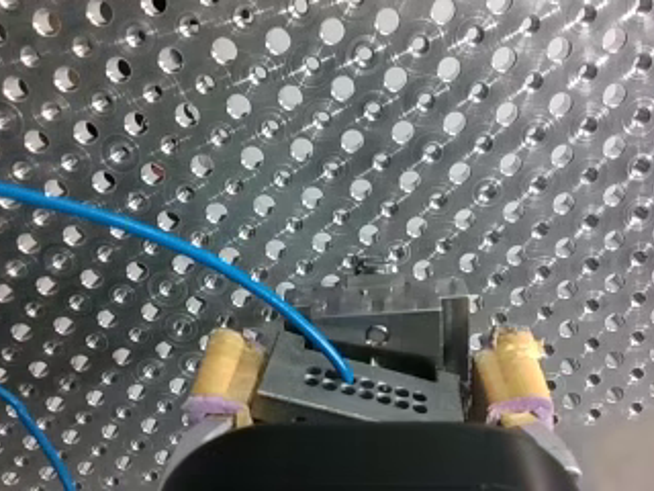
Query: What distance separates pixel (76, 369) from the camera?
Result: 28.6 centimetres.
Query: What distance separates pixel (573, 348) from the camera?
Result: 27.2 centimetres.
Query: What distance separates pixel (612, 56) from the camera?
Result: 22.4 centimetres.
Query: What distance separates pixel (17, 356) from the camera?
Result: 28.5 centimetres.
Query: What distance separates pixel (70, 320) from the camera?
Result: 27.7 centimetres.
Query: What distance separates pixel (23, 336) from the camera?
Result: 28.1 centimetres.
